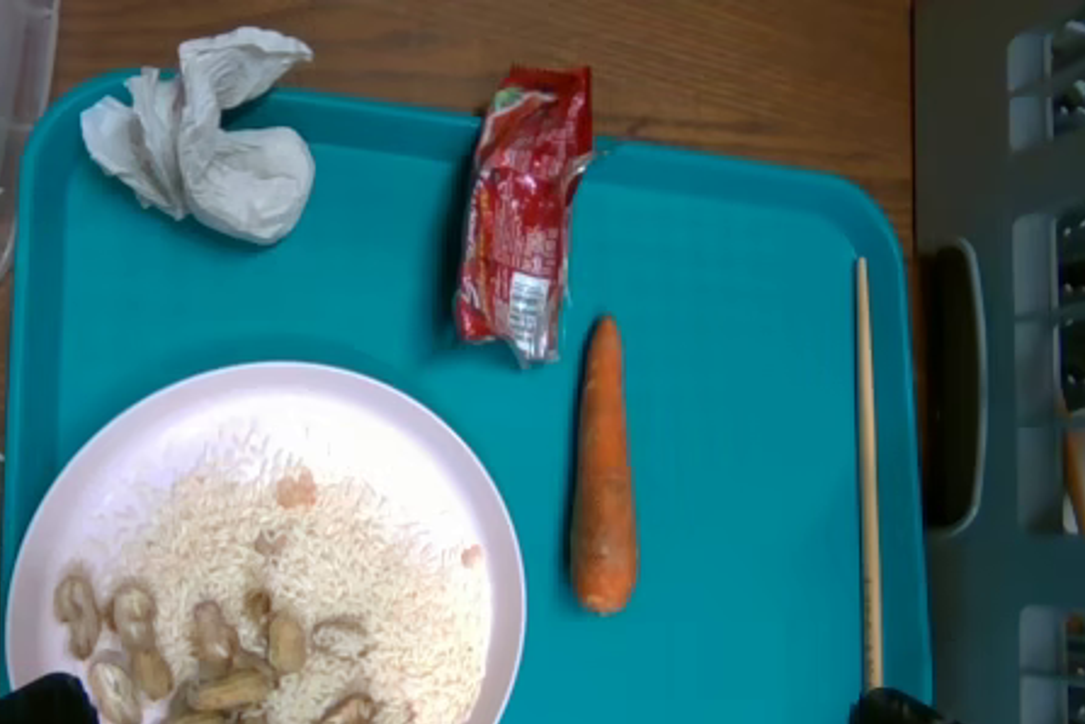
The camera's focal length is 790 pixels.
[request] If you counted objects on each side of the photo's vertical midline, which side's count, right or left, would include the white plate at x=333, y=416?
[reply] left
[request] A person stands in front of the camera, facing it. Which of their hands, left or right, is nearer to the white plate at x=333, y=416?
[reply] right
